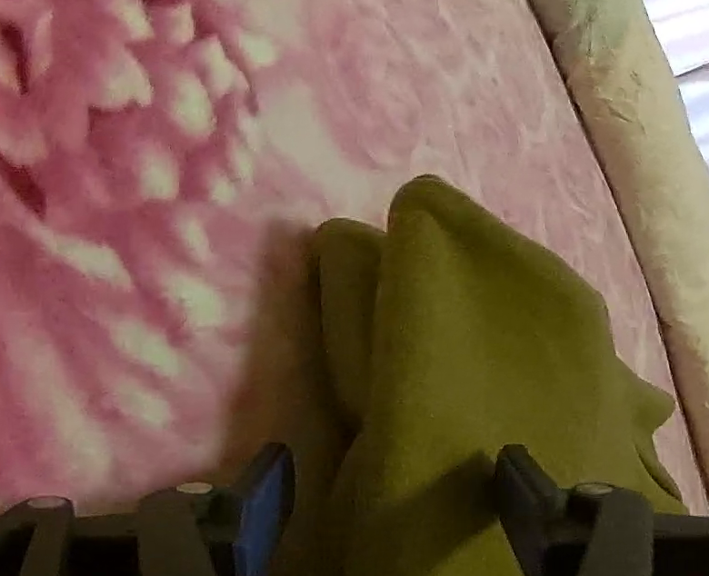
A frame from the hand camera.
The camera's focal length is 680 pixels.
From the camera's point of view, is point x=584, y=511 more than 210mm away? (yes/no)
no
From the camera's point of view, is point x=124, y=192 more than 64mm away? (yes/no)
yes
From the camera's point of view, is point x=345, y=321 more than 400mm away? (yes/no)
no
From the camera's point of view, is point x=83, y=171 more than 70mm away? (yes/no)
yes
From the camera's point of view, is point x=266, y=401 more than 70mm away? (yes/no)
yes
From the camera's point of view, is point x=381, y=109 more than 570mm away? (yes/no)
no
